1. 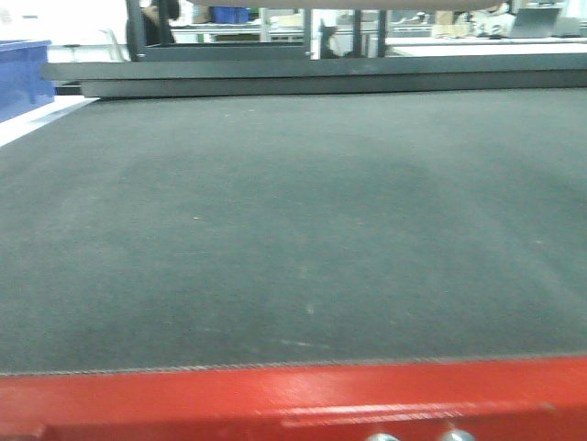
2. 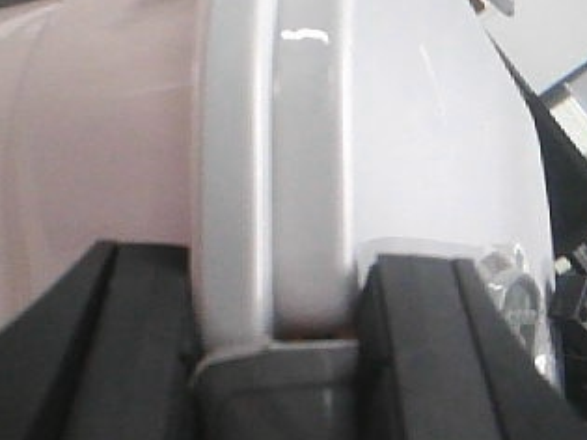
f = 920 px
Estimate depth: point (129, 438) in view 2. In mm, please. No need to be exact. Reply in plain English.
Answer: Looks like 80 millimeters.
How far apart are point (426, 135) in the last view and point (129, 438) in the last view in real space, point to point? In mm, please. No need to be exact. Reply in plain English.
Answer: I'd say 70 millimeters.
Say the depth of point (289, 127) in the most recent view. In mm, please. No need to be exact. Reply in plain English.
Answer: The depth is 105 millimeters.
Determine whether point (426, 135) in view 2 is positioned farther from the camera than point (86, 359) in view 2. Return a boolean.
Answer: True
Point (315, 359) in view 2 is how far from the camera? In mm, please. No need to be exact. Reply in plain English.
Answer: About 96 millimeters.
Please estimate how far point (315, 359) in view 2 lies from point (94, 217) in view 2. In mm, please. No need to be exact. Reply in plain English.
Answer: Roughly 42 millimeters in a straight line.
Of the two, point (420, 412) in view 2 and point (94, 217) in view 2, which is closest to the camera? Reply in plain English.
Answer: That would be point (420, 412) in view 2.
